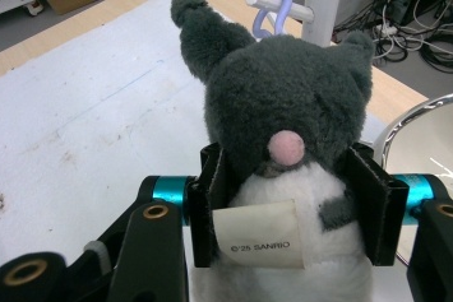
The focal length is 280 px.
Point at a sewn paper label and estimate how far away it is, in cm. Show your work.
Location: (258, 235)
Opposite edges: (219, 244), (298, 234)
Apparent size = sqrt((298 - 219)^2 + (244 - 234)^2) = 80 px
Actual size: about 2.0 cm
Depth = focal length * actual size / apparent size = 280 * 2.0 / 80 = 7.0 cm
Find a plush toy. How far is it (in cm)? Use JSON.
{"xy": [290, 86], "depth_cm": 7.9}
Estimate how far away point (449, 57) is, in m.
1.144
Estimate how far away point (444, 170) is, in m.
0.208
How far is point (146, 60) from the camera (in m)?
0.349
